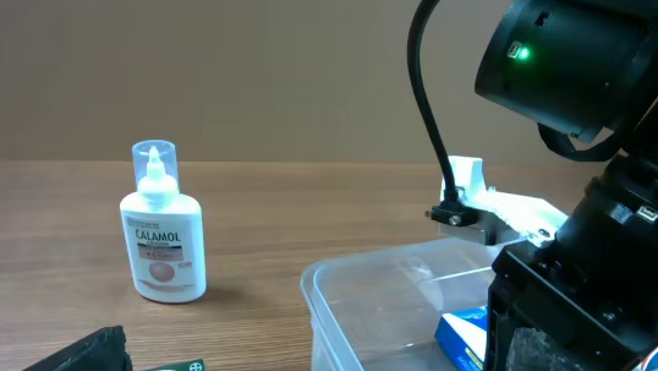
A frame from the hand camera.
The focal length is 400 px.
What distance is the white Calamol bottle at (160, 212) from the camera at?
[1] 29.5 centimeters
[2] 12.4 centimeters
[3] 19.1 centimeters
[1]
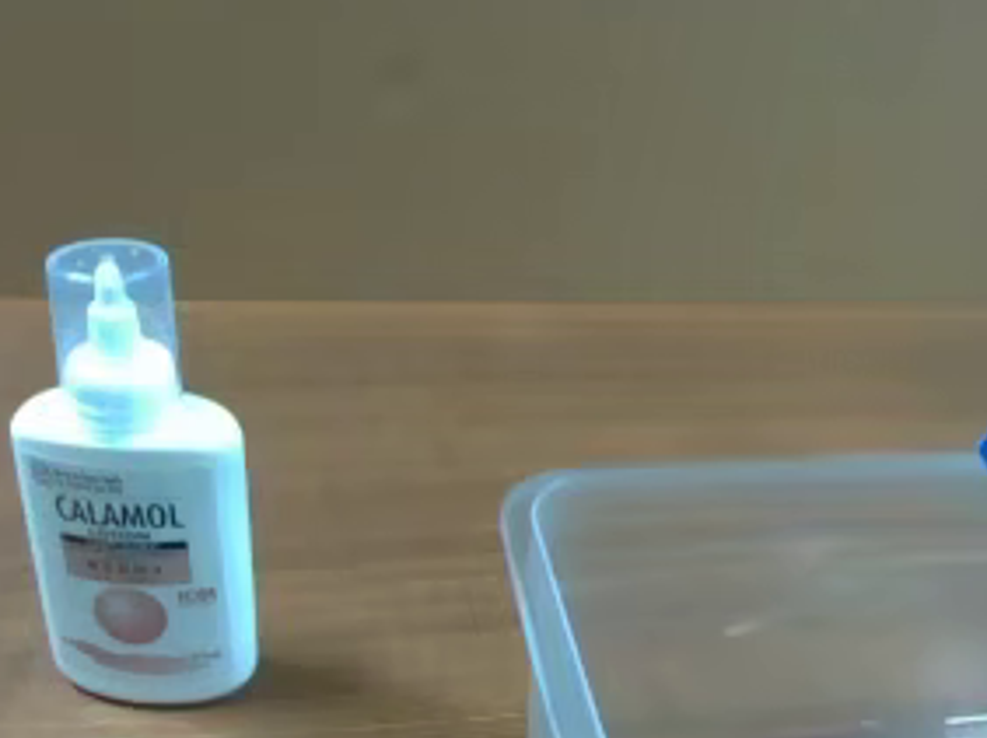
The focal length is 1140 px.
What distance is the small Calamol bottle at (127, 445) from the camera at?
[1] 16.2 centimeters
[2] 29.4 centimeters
[2]
